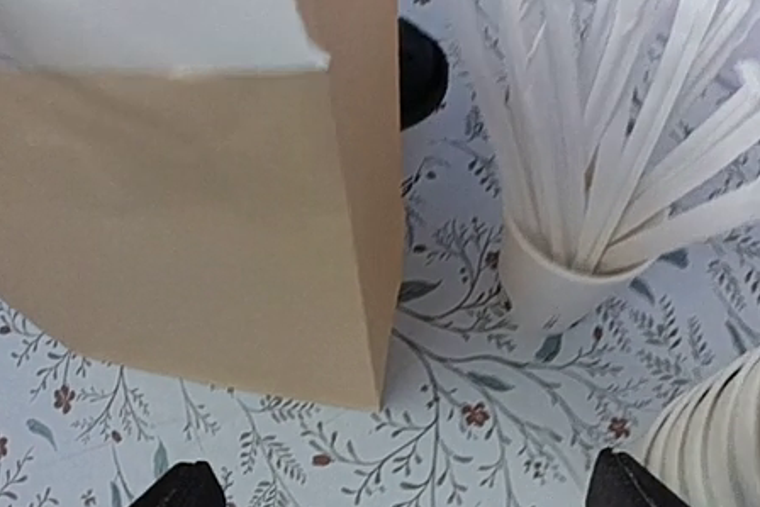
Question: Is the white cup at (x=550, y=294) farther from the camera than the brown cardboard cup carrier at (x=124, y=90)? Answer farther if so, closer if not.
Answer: Farther.

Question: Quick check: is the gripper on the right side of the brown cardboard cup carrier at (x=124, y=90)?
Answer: Yep.

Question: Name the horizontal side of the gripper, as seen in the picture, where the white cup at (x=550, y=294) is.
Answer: Right.

